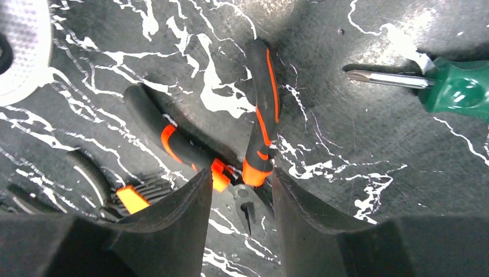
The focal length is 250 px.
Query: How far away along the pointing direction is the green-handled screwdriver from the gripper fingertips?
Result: Approx. 0.8cm.
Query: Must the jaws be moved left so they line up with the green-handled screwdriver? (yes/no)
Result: No.
